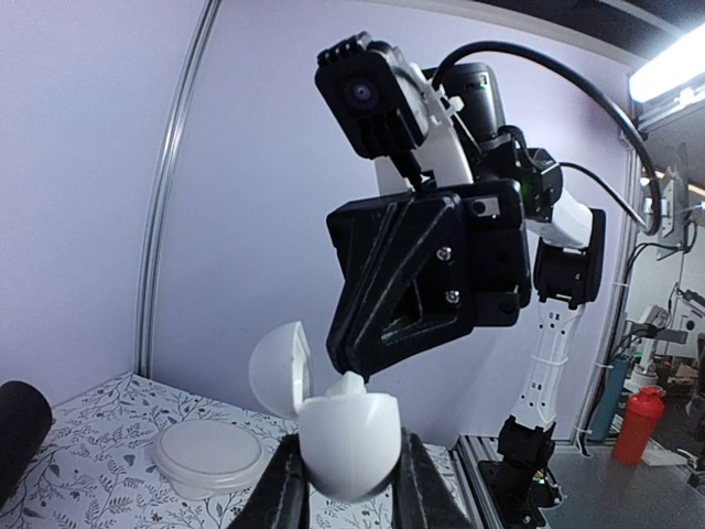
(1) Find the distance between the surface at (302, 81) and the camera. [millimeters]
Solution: approx. 735 mm
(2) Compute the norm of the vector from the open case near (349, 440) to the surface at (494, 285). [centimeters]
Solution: approx. 12.4 cm
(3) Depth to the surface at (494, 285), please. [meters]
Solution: approx. 0.169 m
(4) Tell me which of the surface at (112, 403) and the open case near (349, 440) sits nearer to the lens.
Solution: the open case near (349, 440)
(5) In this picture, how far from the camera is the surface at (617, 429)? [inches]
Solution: approx. 27.2 in
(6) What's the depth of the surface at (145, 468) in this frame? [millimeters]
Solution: approx. 430 mm
